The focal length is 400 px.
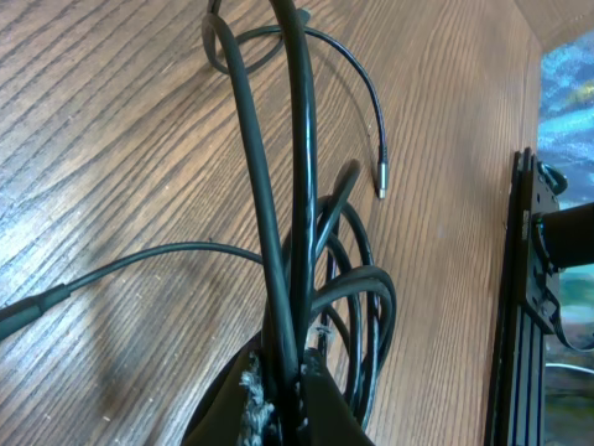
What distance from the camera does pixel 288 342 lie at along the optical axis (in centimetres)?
8.3

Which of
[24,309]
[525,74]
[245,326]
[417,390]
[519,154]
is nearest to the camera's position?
[24,309]

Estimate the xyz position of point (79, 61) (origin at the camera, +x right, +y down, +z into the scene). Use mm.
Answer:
(-111, -82, 202)

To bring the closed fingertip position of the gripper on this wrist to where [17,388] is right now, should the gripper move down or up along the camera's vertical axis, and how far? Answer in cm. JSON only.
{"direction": "down", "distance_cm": 3.0}

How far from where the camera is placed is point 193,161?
230 millimetres

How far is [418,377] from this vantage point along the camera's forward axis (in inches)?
12.04

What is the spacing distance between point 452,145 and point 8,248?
1.356ft

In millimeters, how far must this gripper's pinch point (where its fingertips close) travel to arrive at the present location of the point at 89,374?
118

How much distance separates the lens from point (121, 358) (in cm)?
17.9

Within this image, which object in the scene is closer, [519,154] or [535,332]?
[535,332]

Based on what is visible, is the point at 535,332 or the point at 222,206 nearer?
the point at 222,206

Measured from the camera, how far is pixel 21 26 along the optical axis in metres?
0.188

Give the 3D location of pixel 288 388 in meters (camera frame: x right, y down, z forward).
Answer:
(-0.002, 0.033, 0.081)

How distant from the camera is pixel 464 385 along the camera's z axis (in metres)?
0.340

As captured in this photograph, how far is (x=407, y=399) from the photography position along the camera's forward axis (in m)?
0.292

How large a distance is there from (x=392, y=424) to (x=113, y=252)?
0.708 ft

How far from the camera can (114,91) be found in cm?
21.0

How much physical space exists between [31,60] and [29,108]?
26 millimetres

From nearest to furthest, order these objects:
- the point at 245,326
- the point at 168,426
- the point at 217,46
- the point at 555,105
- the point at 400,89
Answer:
1. the point at 168,426
2. the point at 245,326
3. the point at 217,46
4. the point at 400,89
5. the point at 555,105

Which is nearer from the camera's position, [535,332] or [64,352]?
[64,352]

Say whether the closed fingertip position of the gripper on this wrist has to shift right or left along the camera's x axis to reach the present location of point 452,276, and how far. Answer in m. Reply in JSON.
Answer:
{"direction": "right", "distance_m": 0.145}

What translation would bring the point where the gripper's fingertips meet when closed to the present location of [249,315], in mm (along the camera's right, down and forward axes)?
(-24, 18, 131)

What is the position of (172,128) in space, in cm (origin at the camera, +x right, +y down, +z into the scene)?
(-7.1, -5.4, 22.6)

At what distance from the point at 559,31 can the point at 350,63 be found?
0.690 meters

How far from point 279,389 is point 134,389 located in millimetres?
127

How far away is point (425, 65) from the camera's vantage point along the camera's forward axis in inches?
17.75

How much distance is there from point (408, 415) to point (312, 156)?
26.1 cm
